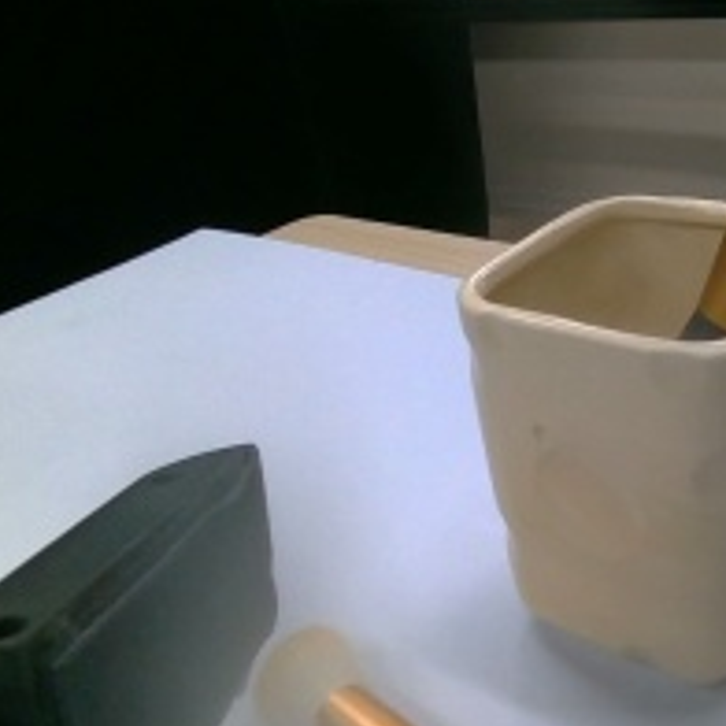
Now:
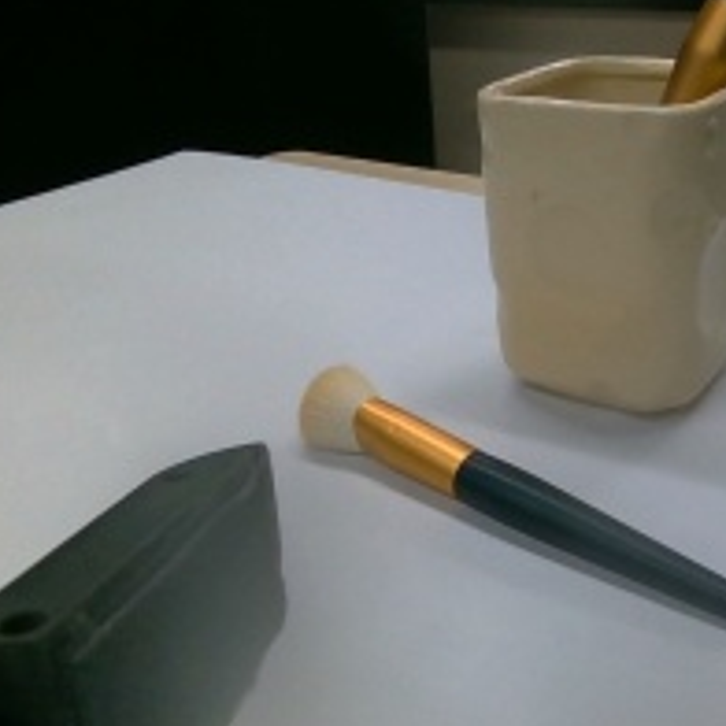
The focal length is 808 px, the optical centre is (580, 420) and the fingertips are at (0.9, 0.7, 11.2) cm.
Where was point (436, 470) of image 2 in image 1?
out of view
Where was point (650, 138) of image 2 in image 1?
[690, 386]
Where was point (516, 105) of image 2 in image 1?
[504, 321]
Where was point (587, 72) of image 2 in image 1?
[615, 216]
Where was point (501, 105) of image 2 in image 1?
[485, 318]
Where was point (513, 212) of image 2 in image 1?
[513, 446]
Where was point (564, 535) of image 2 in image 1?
out of view
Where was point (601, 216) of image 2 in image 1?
[629, 471]
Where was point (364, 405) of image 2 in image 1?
[334, 698]
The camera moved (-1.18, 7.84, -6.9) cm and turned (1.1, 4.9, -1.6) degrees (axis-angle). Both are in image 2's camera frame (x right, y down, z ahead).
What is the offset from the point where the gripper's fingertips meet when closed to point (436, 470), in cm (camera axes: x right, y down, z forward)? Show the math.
In image 1: out of view, so can't triangulate
Estimated depth ≈ 25.0 cm
Right of the camera = (x - centre x) * depth / focal length = (436 - 580) * 25.0 / 808 = -4.5 cm
Down from the camera = (y - centre y) * depth / focal length = (470 - 420) * 25.0 / 808 = 1.5 cm
From the fingertips = (right, down, depth) - fingertips = (-4.5, 1.5, 25.0) - (0.9, 0.7, 11.2) = (-5.4, 0.8, 13.8) cm
Between the fingers? no
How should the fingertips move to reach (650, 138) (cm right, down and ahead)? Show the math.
In image 1: (690, 386)
Lens distortion: small
With the camera's turn undone = (690, 386) rotated by (-1.1, -4.9, 1.6) degrees = (621, 404)
Disparity in y = 404 - 138 = 266 px
Pixels from centre = 404 - 420 = -16 px
Depth = (focal length * move down - pixels from centre * move ahead) / disparity = (808 * 7.84 - (-16) * (-6.9)) / 266 = (6334.72 - 110.4) / 266 = 6224.32 / 266 = 23.4 cm
Right of the camera = (x - centre x) * depth / focal length = (650 - 580) * 23.4 / 808 = 2.0 cm
Down from the camera = (y - centre y) * depth / focal length = (138 - 420) * 23.4 / 808 = -8.2 cm
From the fingertips = (right, down, depth) - fingertips = (2.0, -8.2, 23.4) - (0.9, 0.7, 11.2) = (1.1, -8.9, 12.2) cm
Between the fingers? no
